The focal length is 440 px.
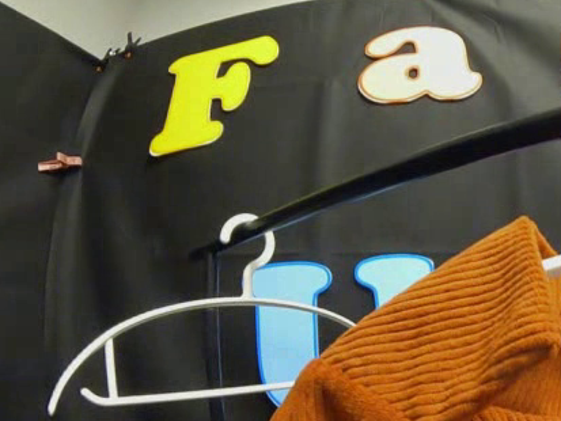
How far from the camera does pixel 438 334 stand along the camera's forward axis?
112 mm

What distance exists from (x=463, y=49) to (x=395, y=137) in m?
0.292

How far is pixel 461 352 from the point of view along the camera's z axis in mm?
105

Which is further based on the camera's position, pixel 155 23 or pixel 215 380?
pixel 155 23

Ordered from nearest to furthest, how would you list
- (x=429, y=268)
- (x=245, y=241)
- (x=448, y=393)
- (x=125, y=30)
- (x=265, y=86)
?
(x=448, y=393), (x=245, y=241), (x=429, y=268), (x=265, y=86), (x=125, y=30)

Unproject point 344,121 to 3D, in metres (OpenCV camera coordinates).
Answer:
(0.113, -0.198, 0.824)

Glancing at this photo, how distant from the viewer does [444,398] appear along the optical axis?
99 mm

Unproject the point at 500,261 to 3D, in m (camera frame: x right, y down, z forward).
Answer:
(0.066, 0.016, 0.119)

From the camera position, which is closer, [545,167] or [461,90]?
[545,167]

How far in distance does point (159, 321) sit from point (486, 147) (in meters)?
0.723

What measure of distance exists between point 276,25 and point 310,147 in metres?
0.449

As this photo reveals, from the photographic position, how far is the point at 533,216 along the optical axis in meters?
0.619

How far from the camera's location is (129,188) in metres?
0.929

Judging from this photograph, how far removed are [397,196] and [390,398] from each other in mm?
647

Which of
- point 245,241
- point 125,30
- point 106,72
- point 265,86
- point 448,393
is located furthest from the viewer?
point 125,30

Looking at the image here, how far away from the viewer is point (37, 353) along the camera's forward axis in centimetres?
79.7

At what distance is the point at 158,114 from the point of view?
3.266ft

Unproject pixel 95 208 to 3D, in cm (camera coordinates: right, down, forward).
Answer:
(-42.7, -2.8, 93.9)

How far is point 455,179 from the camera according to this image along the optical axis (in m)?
0.696

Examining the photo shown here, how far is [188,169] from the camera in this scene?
0.898m

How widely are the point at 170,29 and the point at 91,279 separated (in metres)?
0.858

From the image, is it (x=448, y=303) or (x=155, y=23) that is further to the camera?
(x=155, y=23)

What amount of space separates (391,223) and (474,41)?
0.508m
